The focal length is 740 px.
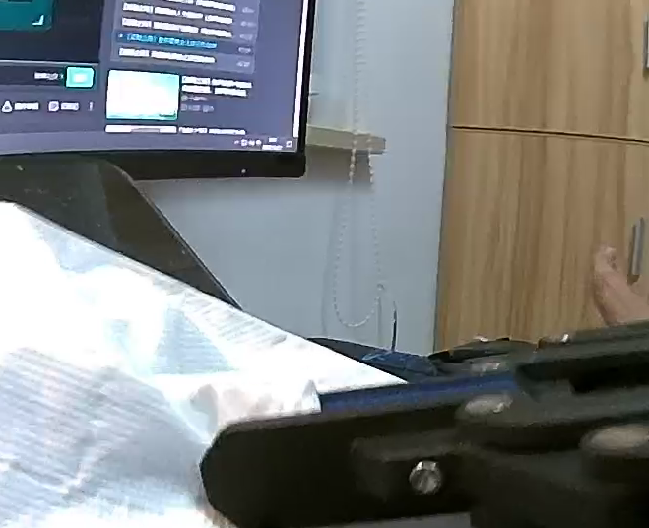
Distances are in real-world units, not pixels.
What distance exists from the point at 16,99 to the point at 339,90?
2.354 feet

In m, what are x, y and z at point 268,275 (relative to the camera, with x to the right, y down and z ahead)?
(-0.073, 0.014, 0.965)

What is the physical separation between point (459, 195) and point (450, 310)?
231 mm

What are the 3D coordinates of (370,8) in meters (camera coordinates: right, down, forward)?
(0.064, -0.415, 1.137)

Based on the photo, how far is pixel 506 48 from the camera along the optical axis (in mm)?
1359

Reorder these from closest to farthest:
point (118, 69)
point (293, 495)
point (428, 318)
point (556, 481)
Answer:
point (556, 481) < point (293, 495) < point (118, 69) < point (428, 318)

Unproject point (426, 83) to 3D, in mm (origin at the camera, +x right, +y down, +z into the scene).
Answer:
(179, -339, 1329)

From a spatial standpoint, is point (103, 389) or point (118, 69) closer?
point (103, 389)

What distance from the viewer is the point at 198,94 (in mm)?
521

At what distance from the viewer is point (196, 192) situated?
0.836 meters

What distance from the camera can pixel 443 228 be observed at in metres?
1.446

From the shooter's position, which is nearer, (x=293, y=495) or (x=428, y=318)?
(x=293, y=495)

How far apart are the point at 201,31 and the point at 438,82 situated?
92.2 cm

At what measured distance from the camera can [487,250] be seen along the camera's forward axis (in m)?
1.408

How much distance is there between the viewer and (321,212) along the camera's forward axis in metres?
1.068

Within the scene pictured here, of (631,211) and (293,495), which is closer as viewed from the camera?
(293,495)

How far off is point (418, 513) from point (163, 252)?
0.106 meters

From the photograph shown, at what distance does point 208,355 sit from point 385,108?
1116 millimetres

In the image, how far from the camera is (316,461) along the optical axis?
103 mm

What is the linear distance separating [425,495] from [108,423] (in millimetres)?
49

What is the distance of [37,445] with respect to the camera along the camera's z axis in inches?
3.95

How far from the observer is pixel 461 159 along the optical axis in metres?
1.418

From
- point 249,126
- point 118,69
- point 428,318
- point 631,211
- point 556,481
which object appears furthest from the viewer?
point 428,318
